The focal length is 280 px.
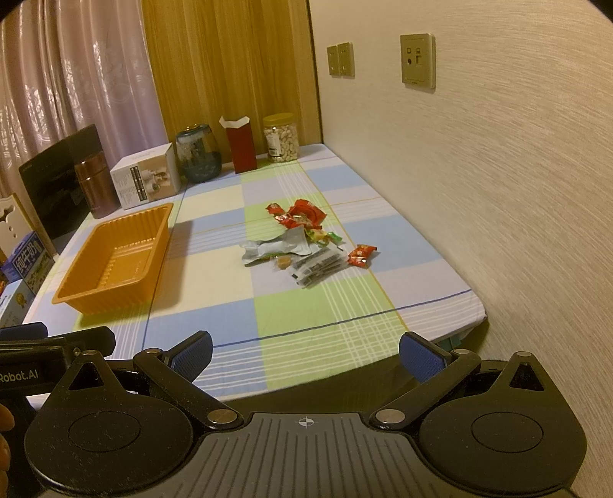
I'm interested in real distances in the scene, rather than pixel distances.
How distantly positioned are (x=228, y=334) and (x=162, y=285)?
0.603 ft

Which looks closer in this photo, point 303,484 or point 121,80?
point 303,484

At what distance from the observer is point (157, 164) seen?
69.4cm

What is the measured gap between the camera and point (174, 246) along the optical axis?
1.782 ft

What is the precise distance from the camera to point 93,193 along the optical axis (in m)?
0.682

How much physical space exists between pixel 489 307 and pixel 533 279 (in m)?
0.096

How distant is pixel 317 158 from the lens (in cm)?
82.3

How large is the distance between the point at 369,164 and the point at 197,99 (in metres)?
0.576

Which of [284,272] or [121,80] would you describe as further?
[121,80]

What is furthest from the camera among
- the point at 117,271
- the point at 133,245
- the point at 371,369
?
the point at 133,245

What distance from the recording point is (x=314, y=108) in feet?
2.808

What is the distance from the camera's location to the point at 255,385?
295mm

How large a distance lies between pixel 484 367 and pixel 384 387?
0.937ft

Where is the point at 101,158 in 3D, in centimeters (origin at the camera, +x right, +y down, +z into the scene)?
(-62.3, -32.8, 66.9)

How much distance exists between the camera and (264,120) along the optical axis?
0.765m

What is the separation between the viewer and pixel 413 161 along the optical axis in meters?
0.443

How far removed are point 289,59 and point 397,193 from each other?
58.9 centimetres

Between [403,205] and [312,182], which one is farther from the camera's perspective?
[312,182]

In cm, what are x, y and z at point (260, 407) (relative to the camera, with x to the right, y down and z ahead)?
(-5.1, 16.3, 29.7)

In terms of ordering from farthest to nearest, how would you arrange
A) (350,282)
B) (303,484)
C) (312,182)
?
(312,182), (350,282), (303,484)

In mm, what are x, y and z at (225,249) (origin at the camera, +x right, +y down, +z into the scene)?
(-145, -30, 511)

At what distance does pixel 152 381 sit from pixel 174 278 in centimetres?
43.7

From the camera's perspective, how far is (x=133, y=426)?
47 millimetres
